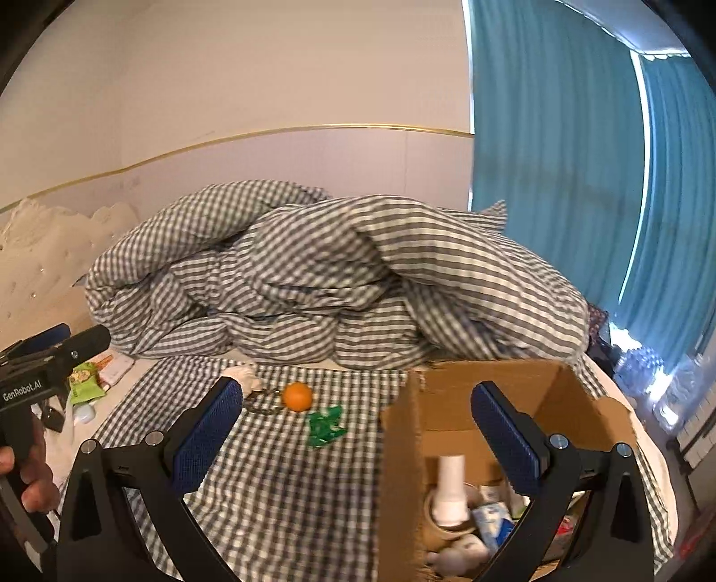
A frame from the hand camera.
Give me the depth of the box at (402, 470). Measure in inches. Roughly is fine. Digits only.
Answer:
10
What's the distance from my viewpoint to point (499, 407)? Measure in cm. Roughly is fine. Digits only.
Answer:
9
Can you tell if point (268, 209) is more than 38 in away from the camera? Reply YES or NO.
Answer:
NO.
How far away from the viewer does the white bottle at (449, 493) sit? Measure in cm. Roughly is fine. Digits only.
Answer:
27
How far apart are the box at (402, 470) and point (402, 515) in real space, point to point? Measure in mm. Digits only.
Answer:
54
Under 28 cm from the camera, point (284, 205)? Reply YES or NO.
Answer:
NO.
